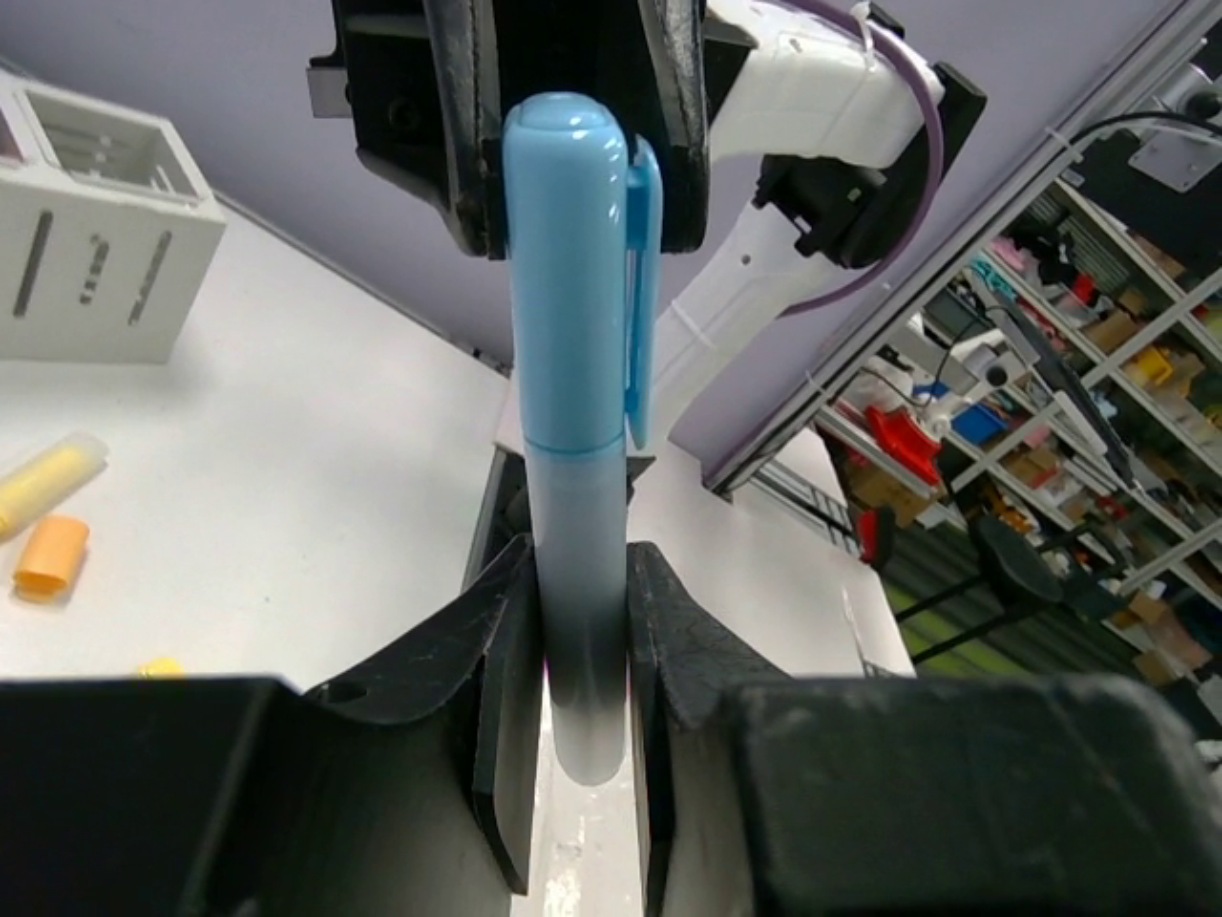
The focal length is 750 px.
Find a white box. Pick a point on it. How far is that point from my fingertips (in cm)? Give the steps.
Where the fingertips would meet: pixel (587, 550), depth ≈ 14.9 cm
White box: pixel (111, 220), depth ≈ 42.3 cm
Ahead = object depth - fingertip depth = 42.3 - 14.9 = 27.4 cm
Right of the fingertips ≈ -28.3 cm
Down from the fingertips ≈ -15.8 cm
Distance = sqrt(ahead^2 + right^2 + down^2) = sqrt(27.4^2 + (-28.3)^2 + (-15.8)^2) = 42.4 cm
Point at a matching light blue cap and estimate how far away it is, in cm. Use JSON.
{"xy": [583, 205], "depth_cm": 8.5}
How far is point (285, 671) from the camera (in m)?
0.428
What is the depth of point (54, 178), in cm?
39.6
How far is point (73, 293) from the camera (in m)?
0.444
